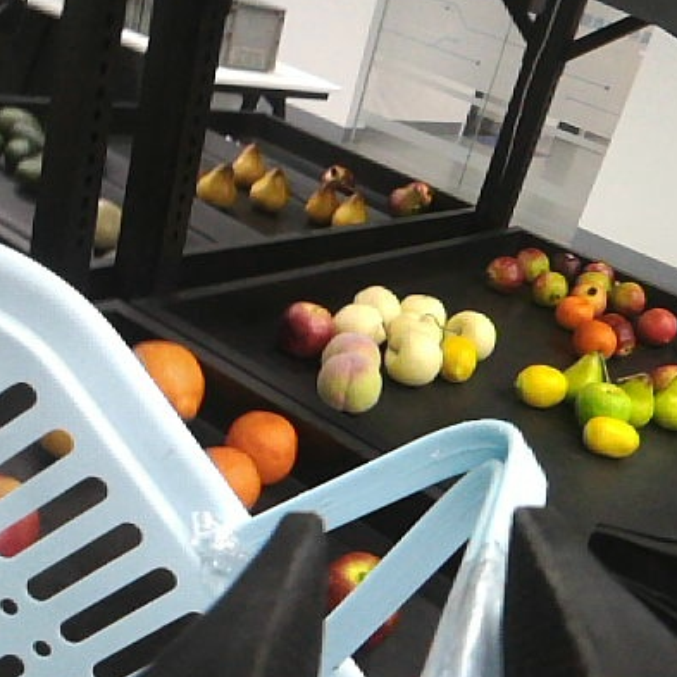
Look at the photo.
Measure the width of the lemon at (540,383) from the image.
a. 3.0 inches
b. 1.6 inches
a
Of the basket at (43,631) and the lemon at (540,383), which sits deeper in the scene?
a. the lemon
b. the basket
a
